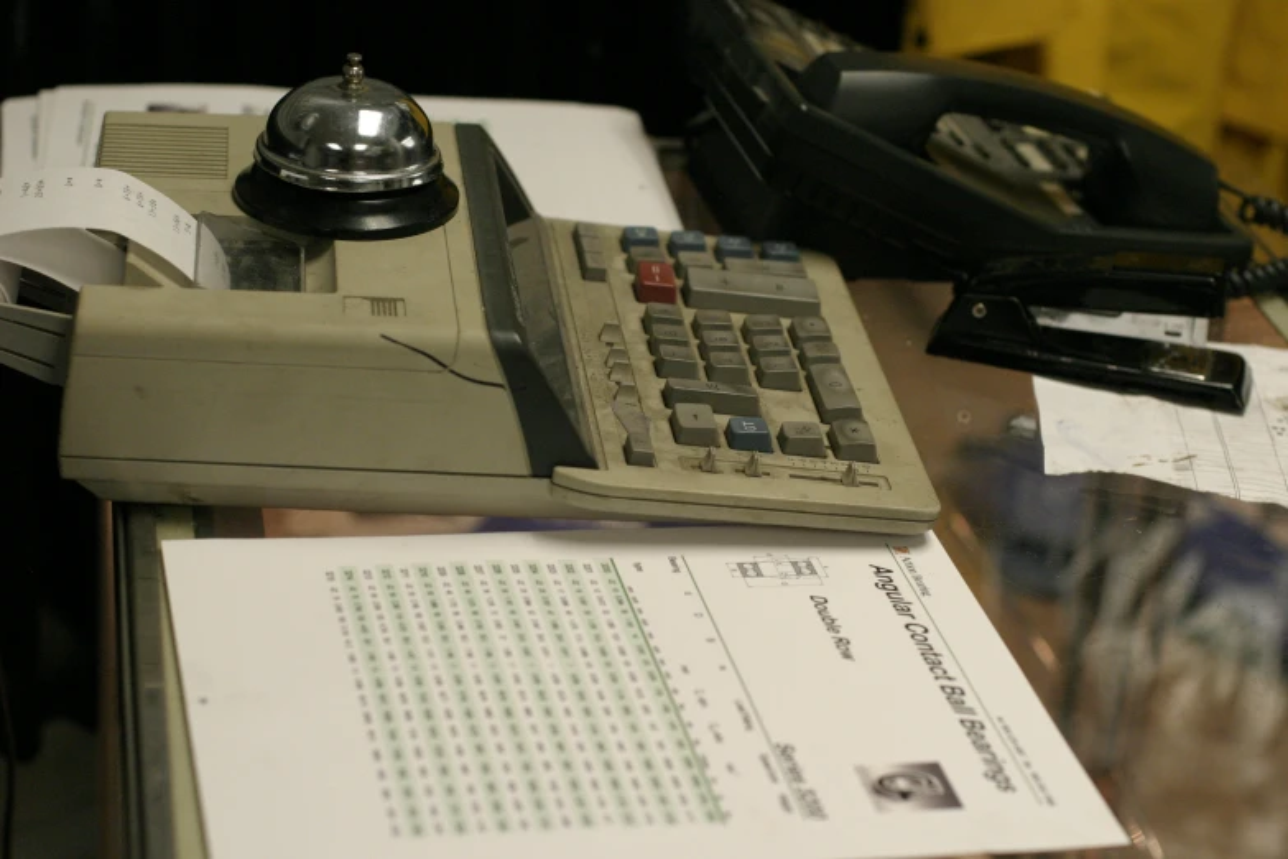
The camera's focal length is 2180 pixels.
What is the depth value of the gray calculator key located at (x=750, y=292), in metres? Roughly 0.831 m.
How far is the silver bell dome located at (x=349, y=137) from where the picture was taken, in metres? The depth is 0.751 m.
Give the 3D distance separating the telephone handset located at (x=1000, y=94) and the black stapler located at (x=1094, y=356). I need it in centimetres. Close to 11.9 cm.
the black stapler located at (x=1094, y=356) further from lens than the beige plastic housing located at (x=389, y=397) yes
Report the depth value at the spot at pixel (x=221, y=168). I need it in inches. Roughly 31.0 in.
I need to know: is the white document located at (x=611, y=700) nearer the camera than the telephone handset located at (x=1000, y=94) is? yes
